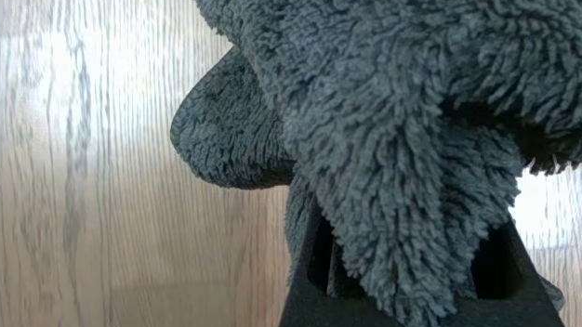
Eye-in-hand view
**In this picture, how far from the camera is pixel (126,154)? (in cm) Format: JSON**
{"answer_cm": 69.1}

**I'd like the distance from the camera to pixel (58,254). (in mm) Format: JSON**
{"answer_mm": 684}

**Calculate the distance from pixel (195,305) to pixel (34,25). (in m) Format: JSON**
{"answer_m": 0.375}

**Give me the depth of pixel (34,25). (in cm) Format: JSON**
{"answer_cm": 72.0}

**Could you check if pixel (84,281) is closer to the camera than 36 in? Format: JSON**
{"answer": true}

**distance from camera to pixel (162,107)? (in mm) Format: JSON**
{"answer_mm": 693}

